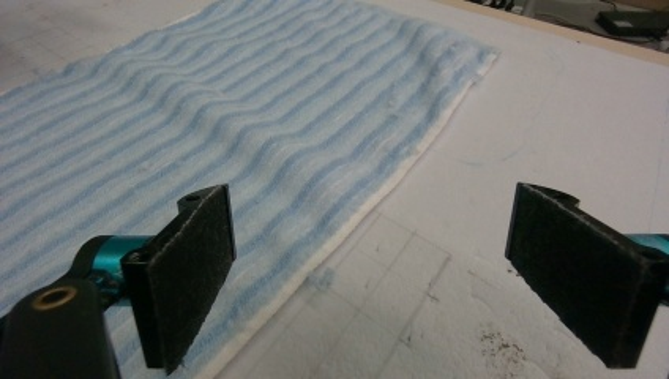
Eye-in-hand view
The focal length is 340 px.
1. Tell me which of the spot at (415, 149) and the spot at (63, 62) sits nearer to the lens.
The spot at (415, 149).
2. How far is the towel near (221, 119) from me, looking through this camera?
About 22.7 cm.
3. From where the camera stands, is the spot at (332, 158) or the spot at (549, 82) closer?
The spot at (332, 158).
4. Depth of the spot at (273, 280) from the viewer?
About 15.3 cm.
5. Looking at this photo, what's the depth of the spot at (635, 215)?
About 17.7 cm.
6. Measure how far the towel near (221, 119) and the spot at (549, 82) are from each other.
About 24.0 cm.
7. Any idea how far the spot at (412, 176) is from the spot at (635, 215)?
About 11.5 cm.
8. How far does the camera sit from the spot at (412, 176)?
About 19.5 cm.
